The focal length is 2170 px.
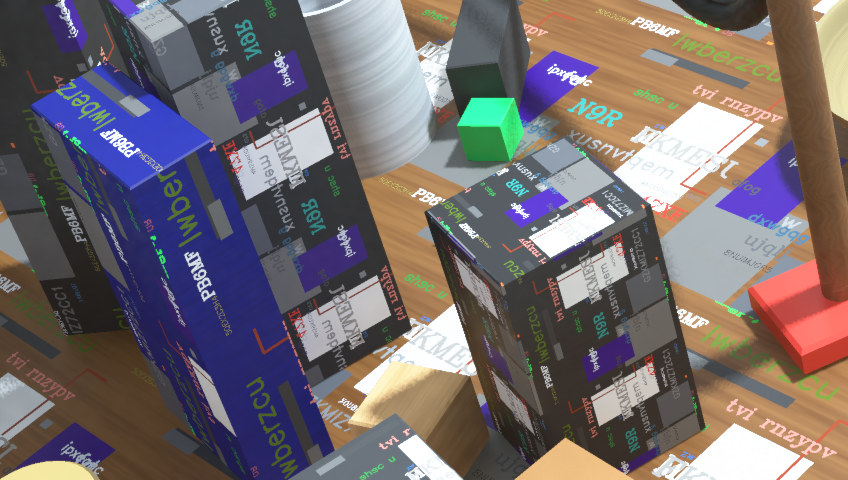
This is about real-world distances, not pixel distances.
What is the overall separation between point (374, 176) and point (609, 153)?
4.99 inches

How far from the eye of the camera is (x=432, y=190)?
3.680 feet

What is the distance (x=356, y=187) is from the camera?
0.984 meters

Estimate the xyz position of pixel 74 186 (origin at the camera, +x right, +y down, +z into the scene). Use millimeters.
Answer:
(-152, -23, 944)

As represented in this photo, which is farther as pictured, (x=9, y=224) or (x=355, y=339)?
(x=9, y=224)

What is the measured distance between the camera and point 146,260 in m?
0.905

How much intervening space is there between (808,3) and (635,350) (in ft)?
0.517

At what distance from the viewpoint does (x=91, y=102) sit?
0.920 m

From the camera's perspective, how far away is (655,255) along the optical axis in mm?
875

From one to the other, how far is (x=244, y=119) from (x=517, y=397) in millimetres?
169

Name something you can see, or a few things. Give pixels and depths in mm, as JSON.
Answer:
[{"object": "cube", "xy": [490, 129], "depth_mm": 1113}]

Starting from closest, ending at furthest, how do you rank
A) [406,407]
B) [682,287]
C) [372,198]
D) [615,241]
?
1. [615,241]
2. [406,407]
3. [682,287]
4. [372,198]

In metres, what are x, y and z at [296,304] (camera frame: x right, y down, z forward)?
(-0.059, 0.030, 0.998)

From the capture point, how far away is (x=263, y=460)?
960 mm

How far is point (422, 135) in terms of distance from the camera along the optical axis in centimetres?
114.8

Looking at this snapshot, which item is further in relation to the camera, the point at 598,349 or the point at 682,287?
the point at 682,287

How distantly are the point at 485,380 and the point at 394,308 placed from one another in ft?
0.320

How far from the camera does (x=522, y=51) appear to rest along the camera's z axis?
3.861 feet
